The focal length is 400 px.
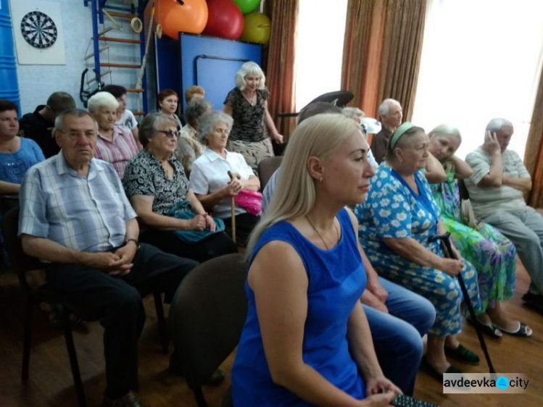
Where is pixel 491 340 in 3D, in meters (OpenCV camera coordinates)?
(1.22, 0.76, 2.25)

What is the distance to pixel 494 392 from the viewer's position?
1.87 meters

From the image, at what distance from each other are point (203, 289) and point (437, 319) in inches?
48.5

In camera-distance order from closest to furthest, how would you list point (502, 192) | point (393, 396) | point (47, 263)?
point (393, 396)
point (47, 263)
point (502, 192)

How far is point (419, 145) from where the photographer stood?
1812 mm

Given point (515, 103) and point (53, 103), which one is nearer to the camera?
point (53, 103)

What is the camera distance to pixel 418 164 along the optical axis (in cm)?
184

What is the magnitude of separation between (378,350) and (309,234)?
25.0 inches

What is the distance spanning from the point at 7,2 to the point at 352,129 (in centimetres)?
390

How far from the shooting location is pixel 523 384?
1906 millimetres

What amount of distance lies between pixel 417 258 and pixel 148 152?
1.48m

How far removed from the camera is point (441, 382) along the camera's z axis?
6.20ft

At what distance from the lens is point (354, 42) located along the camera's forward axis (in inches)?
185

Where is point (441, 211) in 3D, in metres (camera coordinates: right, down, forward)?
(1.03, 0.05, 2.45)

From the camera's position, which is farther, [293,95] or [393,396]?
[293,95]

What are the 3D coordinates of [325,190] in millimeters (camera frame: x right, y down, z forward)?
(135, -32, 1019)

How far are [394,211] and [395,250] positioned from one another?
0.59 feet

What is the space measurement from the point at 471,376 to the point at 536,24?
3.32 m

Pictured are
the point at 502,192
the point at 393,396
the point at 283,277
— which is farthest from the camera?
the point at 502,192

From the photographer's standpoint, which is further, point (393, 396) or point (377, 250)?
point (377, 250)

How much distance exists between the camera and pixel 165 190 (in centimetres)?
223

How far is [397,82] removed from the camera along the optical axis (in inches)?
175

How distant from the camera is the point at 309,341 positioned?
0.95 metres
